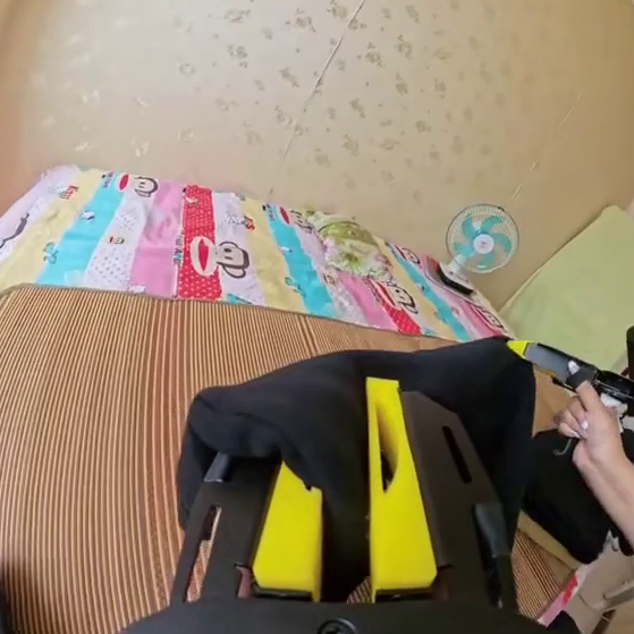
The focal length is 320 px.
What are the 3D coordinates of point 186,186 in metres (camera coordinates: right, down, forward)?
(-0.497, -0.512, 1.154)

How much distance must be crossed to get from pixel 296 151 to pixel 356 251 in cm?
48.0

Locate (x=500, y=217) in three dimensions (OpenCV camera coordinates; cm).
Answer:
(82.6, -49.8, 131.9)

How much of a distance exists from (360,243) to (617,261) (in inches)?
71.55

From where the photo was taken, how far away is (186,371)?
0.515 metres

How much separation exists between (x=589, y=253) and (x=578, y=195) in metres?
0.406

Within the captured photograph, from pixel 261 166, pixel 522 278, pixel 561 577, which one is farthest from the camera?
pixel 522 278

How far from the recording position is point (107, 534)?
275 mm

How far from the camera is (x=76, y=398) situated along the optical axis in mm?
397

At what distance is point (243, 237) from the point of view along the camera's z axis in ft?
3.217

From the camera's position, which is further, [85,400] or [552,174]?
[552,174]

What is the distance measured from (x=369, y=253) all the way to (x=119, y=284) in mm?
884

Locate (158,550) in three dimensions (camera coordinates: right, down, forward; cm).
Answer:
(-19.8, 25.9, 28.5)

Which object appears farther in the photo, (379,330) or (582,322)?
(582,322)

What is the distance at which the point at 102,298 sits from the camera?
56.7 centimetres

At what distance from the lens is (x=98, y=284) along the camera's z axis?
0.595 m

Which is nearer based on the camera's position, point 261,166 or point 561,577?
point 561,577

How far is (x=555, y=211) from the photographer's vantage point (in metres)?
1.681

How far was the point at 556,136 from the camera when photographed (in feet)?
4.435

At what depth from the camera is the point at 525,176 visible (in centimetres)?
149.7

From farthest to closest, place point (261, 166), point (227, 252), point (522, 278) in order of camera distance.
point (522, 278)
point (261, 166)
point (227, 252)

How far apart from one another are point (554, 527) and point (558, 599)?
16.6 centimetres

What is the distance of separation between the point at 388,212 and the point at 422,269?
31.6cm
